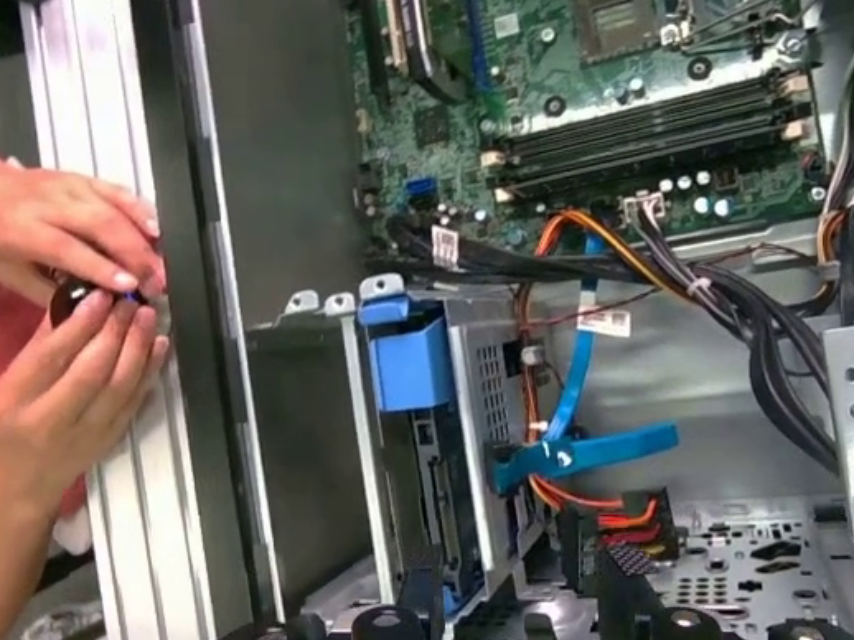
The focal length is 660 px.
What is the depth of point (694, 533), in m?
0.33
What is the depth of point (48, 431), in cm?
42.4
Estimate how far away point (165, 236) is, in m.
0.24
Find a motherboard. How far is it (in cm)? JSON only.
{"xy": [607, 66], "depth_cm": 34.3}
